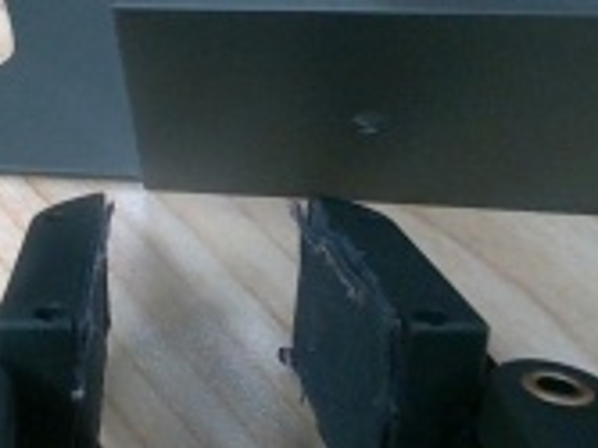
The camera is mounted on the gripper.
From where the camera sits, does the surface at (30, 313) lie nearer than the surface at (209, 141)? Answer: yes
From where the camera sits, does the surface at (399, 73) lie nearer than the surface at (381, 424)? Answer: no
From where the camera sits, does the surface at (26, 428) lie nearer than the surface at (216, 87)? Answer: yes
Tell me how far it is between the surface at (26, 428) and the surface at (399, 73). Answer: 0.060 meters
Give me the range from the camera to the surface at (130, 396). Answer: 0.108 meters
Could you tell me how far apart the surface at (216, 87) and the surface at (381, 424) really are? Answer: 0.048 meters
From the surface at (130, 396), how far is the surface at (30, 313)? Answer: 0.042 meters
